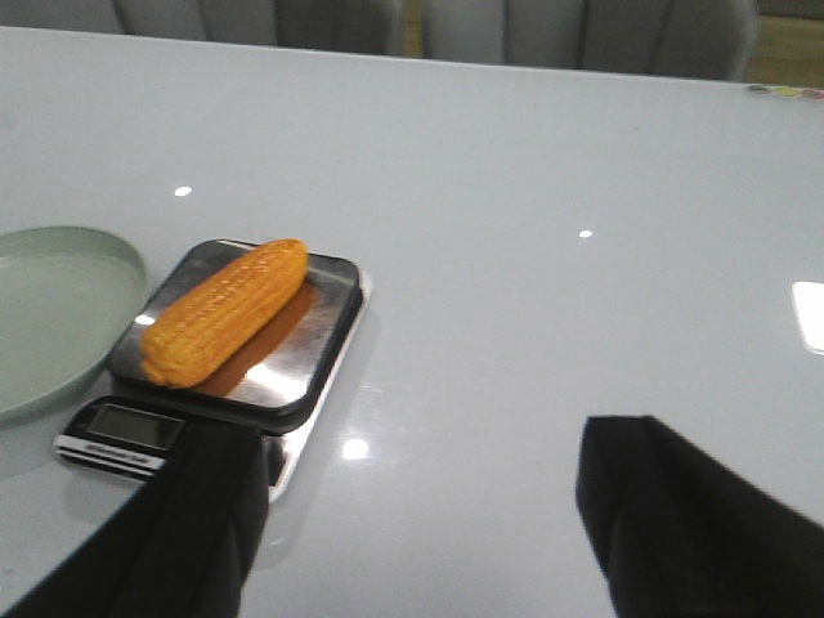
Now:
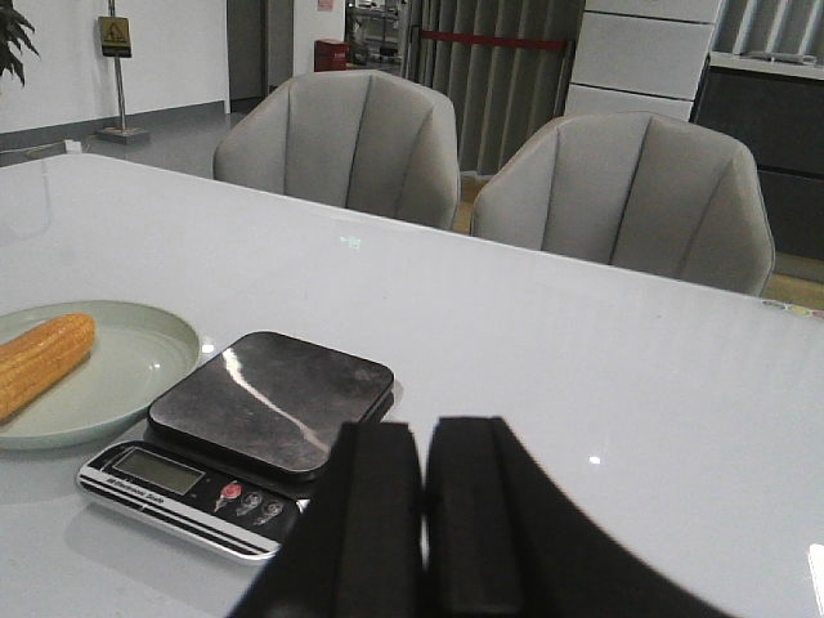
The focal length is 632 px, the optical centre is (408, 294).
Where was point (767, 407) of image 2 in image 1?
[752, 221]
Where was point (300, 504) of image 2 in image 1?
[286, 438]
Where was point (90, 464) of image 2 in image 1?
[65, 432]
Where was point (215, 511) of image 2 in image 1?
hidden
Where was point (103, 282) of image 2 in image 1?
[28, 198]
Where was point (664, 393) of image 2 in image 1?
[645, 224]
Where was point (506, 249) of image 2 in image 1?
[464, 69]
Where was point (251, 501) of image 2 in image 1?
hidden
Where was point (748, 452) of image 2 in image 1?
[733, 279]
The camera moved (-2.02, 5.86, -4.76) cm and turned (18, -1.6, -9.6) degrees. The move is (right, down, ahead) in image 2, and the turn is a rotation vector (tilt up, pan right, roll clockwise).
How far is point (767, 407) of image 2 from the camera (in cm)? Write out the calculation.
Match in image 1: (752, 221)
Lens distortion: small
Without the rotation = (752, 221) rotated by (-18, 1.6, 9.6) degrees = (776, 485)
Shift in y = 485 - 407 = 78 px
Pixels from centre = 485 - 294 = 191 px
Depth = (focal length * move down - pixels from centre * move ahead) / shift = (632 * 5.86 - 191 * (-4.76)) / 78 = (3703.52 - (-909.16)) / 78 = 4612.68 / 78 = 59.1 cm
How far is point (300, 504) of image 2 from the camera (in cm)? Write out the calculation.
Match in image 1: (286, 438)
Lens distortion: small
Without the rotation = (286, 438) rotated by (-18, 1.6, 9.6) degrees = (247, 643)
Shift in y = 643 - 504 = 139 px
Pixels from centre = 643 - 294 = 349 px
Depth = (focal length * move down - pixels from centre * move ahead) / shift = (632 * 5.86 - 349 * (-4.76)) / 139 = (3703.52 - (-1661.24)) / 139 = 5364.76 / 139 = 38.6 cm
